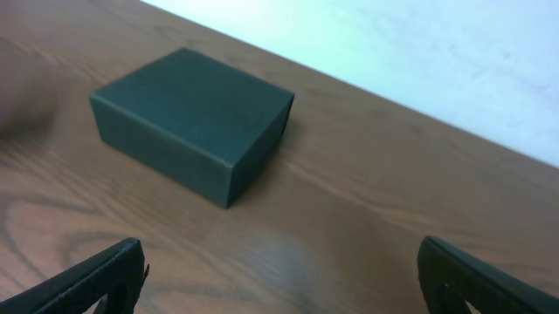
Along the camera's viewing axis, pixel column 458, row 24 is 54.1 cm out.
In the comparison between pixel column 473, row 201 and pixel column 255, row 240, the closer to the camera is pixel column 255, row 240.
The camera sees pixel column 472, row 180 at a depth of 50.3 cm.
